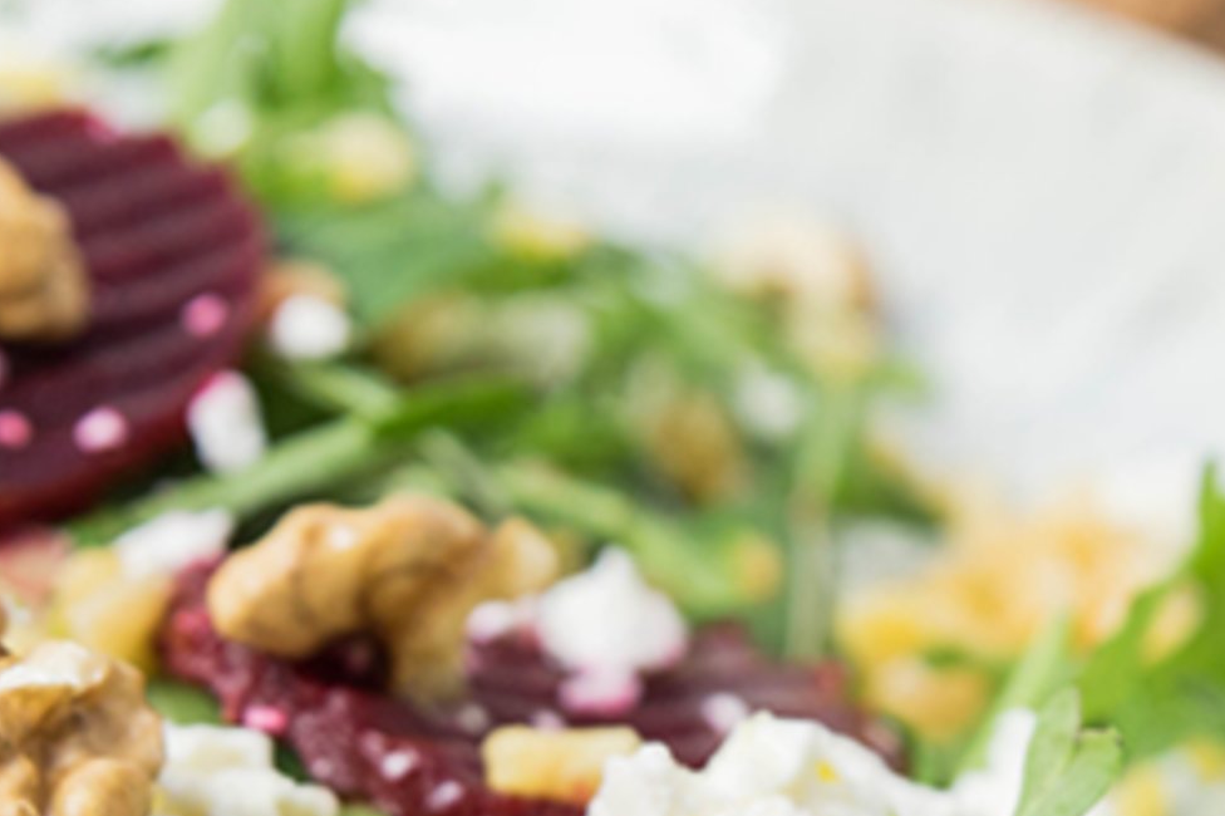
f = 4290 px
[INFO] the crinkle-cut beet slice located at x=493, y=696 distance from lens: 11 inches
